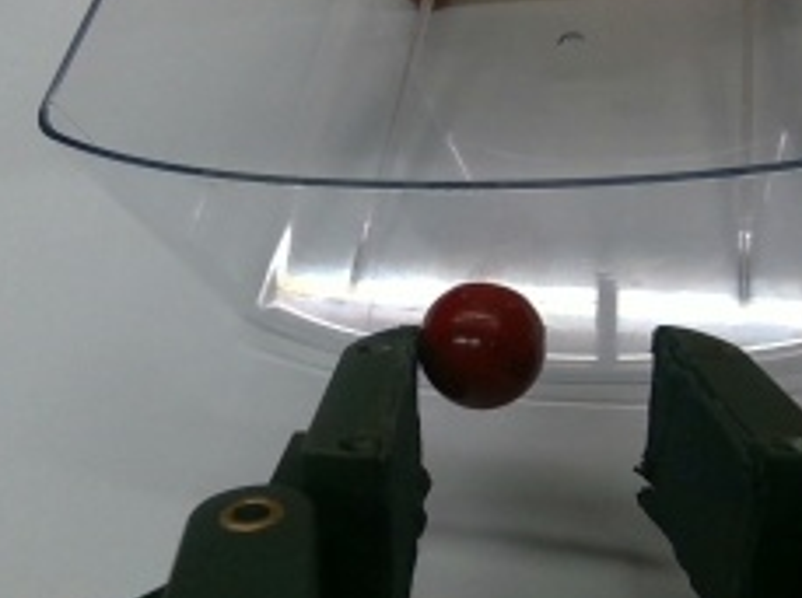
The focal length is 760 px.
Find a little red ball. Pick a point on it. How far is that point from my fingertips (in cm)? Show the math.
Where the fingertips would meet: at (534, 400), depth ≈ 11.2 cm
Little red ball: at (481, 344), depth ≈ 9.0 cm
Forward = object depth - fingertip depth = 9.0 - 11.2 = -2.2 cm
Right of the fingertips ≈ -0.8 cm
Down from the fingertips ≈ -0.8 cm
Total distance = sqrt(forward^2 + right^2 + down^2) = sqrt((-2.2)^2 + (-0.8)^2 + (-0.8)^2) = 2.5 cm
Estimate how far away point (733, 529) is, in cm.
7.4
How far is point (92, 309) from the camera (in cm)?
17.2
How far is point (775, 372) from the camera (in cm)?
13.1
